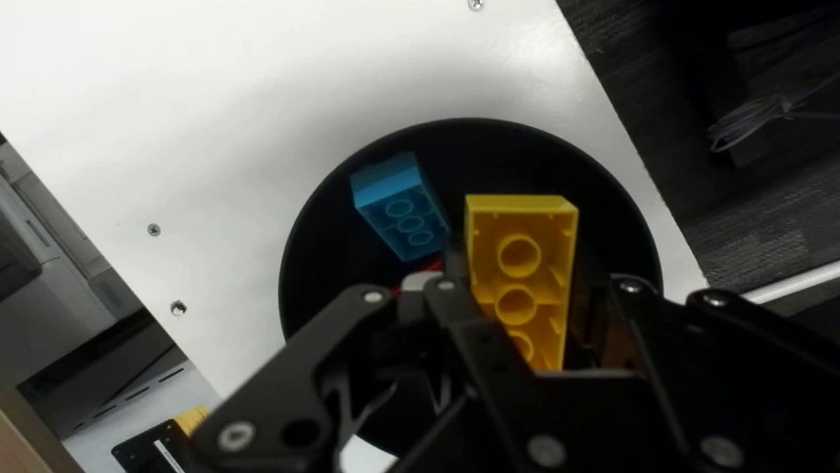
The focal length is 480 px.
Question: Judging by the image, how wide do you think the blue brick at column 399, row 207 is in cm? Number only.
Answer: 3

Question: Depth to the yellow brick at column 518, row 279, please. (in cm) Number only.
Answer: 16

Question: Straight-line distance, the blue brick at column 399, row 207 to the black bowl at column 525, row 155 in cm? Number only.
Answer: 6

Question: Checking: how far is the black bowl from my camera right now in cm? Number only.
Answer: 21

